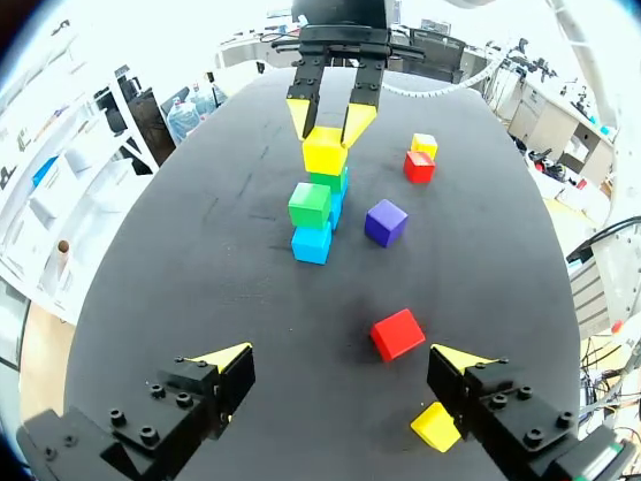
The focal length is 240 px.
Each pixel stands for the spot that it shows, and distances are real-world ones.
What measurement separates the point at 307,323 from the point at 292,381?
0.05 metres

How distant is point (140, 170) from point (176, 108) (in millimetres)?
603

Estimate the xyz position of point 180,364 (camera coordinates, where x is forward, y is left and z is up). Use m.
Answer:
(0.067, 0.051, -0.042)

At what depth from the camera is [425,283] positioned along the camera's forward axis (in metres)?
0.22

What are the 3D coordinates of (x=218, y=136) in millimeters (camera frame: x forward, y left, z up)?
(406, 198, 201)

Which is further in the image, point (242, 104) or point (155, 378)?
point (242, 104)

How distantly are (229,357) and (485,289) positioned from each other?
0.787 feet

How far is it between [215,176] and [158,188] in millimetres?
118

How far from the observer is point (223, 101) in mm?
1491

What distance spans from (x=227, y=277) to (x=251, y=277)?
0.089 ft

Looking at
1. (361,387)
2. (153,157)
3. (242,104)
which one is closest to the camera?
(361,387)

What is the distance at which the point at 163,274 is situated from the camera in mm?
242

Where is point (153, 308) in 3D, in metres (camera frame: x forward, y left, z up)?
(0.218, 0.190, -0.072)

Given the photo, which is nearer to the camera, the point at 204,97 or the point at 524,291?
the point at 524,291

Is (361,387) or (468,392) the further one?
(361,387)

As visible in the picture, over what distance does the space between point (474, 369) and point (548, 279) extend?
10.67 inches

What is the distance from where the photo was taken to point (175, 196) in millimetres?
318

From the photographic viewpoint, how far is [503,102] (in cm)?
172.6

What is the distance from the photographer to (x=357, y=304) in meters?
0.21

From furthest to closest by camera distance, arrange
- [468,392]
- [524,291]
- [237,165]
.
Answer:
1. [237,165]
2. [524,291]
3. [468,392]

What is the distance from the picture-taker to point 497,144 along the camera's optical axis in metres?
0.36

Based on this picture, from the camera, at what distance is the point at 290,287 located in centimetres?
22.5

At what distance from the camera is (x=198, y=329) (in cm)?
20.4
